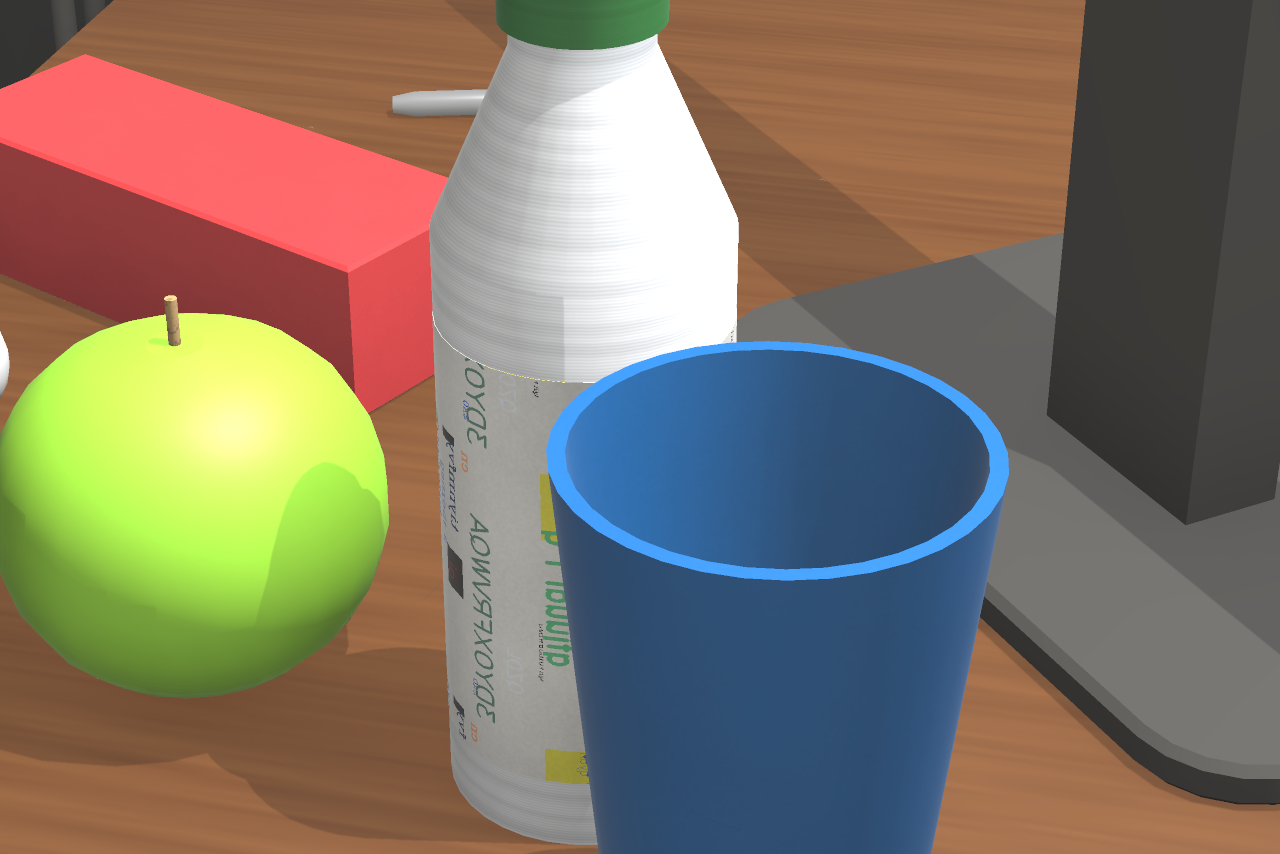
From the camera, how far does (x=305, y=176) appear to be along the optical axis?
0.675 m

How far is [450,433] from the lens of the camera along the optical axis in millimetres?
484

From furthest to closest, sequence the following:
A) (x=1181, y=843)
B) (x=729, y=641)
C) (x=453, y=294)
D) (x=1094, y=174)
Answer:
(x=1094, y=174), (x=1181, y=843), (x=453, y=294), (x=729, y=641)

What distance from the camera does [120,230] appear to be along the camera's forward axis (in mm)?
679

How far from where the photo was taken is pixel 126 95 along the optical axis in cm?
72.0

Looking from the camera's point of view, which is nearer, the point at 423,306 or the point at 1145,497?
the point at 1145,497

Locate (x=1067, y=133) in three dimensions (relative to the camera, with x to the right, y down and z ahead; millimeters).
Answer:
(130, -89, 804)

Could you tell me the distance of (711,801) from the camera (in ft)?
1.379

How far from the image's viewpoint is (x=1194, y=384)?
580 mm

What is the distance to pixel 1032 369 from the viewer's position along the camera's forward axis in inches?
25.86

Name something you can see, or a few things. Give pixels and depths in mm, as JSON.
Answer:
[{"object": "block", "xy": [217, 219], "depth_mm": 654}]

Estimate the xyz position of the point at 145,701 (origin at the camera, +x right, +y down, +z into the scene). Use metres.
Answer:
(-0.103, 0.057, 0.554)

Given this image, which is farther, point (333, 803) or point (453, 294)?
point (333, 803)

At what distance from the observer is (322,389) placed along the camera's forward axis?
1.754 feet

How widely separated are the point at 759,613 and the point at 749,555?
0.073 metres

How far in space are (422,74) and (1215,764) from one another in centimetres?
41.0

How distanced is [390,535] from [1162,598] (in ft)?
0.573

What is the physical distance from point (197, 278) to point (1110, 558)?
0.241 meters
